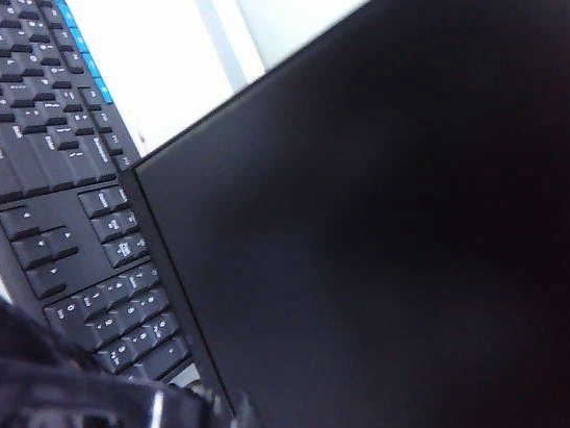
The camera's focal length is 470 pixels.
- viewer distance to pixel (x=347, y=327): 221 millimeters
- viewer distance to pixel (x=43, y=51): 343 millimeters
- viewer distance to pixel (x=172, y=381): 327 millimeters
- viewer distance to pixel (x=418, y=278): 201 millimeters
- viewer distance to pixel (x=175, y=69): 457 millimeters
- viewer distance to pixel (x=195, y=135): 248 millimeters
